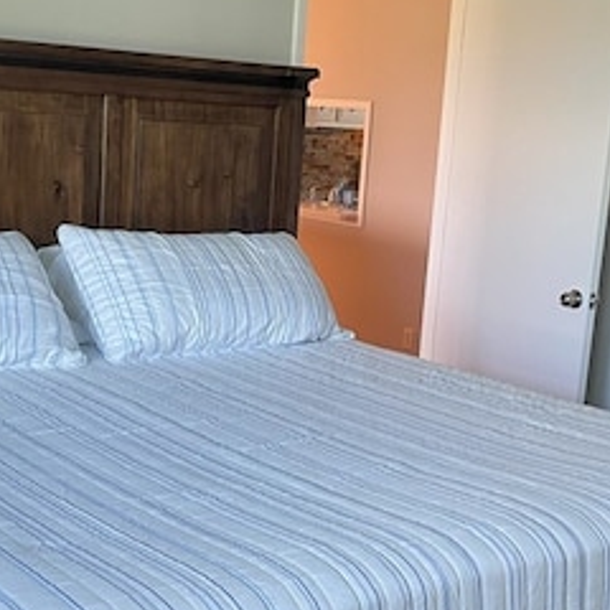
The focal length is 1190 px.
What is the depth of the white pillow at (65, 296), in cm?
327.9
